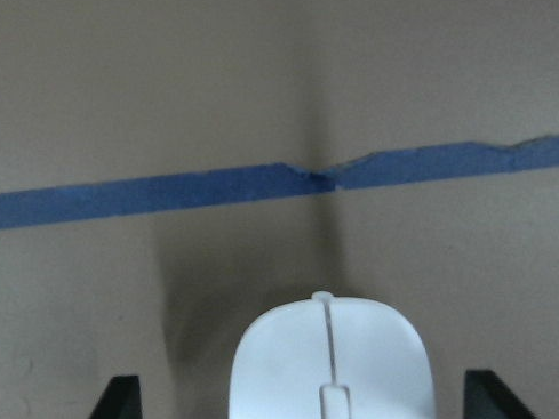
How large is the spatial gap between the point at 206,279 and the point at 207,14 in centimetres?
7.3

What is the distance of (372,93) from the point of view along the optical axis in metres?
0.14

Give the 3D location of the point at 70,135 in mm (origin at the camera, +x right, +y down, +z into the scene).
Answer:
(-56, -20, 139)

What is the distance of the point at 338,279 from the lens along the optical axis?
0.16 m

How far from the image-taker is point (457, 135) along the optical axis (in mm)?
151

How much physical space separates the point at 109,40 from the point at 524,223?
0.13 meters

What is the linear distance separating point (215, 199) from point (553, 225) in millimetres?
101

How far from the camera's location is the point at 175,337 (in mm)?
158

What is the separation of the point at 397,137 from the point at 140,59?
7.3cm

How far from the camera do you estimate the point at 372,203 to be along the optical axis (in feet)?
0.51

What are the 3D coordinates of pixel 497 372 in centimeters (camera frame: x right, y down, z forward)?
(7.0, 5.2, 17.4)

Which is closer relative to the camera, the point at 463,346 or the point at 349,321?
the point at 349,321

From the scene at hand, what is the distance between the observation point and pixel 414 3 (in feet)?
0.46

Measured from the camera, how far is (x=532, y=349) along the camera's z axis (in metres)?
0.17

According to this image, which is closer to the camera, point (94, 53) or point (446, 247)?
point (94, 53)

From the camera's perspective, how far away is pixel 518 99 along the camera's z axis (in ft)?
0.49

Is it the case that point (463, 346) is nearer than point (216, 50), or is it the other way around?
point (216, 50)

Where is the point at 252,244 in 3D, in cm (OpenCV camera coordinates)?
(-0.8, 1.0, 15.3)

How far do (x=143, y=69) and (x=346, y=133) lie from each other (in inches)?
2.26

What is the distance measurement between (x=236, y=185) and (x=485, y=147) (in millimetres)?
72

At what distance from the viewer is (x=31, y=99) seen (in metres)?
0.14
